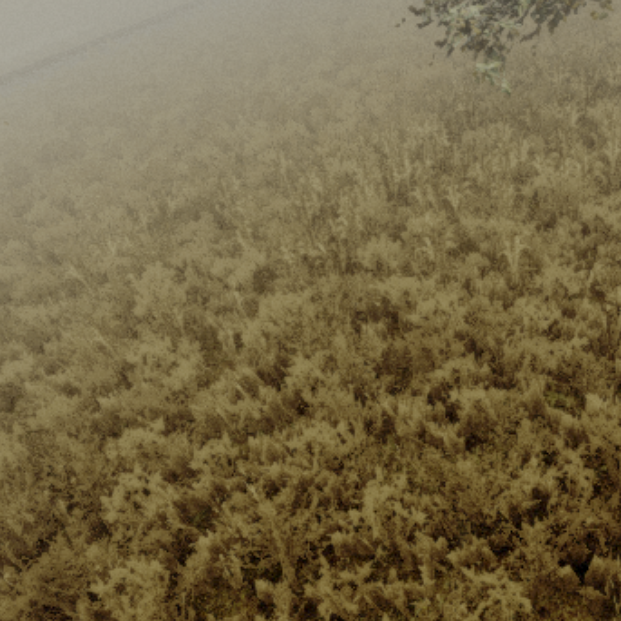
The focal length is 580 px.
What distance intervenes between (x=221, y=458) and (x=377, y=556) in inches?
74.0

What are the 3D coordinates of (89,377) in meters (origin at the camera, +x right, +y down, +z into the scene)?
(-2.37, 0.79, 6.68)

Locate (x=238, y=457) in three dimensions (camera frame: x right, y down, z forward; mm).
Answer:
(-661, 1409, 5444)

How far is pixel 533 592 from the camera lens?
131 inches

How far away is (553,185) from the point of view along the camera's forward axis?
279 inches

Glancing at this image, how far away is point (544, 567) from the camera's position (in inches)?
132

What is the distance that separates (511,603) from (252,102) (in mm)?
14937

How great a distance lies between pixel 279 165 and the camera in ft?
34.1

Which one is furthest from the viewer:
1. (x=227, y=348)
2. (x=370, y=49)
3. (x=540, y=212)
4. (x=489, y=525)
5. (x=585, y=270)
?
(x=370, y=49)

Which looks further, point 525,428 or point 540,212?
point 540,212

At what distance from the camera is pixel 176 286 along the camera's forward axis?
724cm

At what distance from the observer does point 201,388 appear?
20.4ft

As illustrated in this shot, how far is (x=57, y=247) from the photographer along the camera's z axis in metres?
10.7

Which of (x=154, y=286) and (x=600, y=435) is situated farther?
(x=154, y=286)

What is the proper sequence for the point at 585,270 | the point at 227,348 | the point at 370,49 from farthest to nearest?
1. the point at 370,49
2. the point at 227,348
3. the point at 585,270

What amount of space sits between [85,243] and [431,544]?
8.86m

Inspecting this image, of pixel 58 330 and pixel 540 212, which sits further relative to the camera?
pixel 58 330

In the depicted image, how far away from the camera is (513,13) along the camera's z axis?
9611 mm

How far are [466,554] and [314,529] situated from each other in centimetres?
109

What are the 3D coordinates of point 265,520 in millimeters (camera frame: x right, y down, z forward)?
(-312, 1509, 4022)

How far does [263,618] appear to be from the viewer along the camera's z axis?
3629mm

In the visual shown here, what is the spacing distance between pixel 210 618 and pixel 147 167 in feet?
31.9
